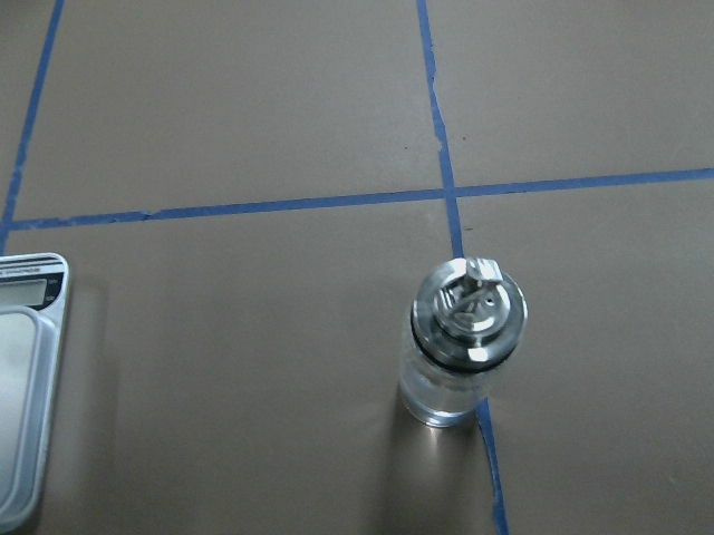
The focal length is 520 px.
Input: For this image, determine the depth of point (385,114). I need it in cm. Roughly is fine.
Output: about 49 cm
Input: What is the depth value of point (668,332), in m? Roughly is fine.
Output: about 0.40 m
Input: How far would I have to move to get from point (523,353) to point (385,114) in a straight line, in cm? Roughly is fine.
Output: about 25 cm
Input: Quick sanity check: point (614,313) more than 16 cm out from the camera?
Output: yes
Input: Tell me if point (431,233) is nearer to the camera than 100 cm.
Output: yes
